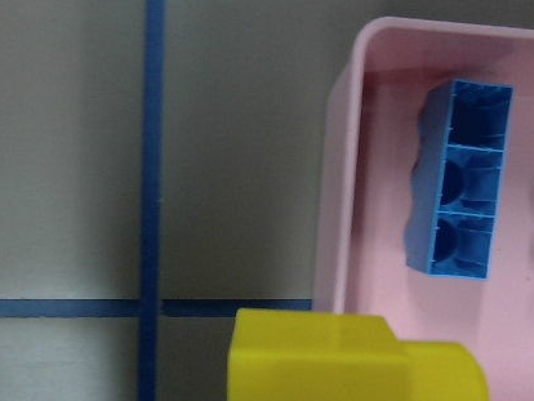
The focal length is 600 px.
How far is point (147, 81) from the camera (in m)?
0.297
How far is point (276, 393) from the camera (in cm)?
12.7
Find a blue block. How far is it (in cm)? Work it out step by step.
Pixel: (463, 120)
Opposite edges: (443, 275), (469, 81)
Size in pixels = sqrt((469 - 443)^2 + (275 - 81)^2) = 196 px
Actual size ≈ 9.5 cm
Distance = focal length * actual size / size in pixels = 600 * 9.5 / 196 = 29.1 cm
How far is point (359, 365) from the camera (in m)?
0.127
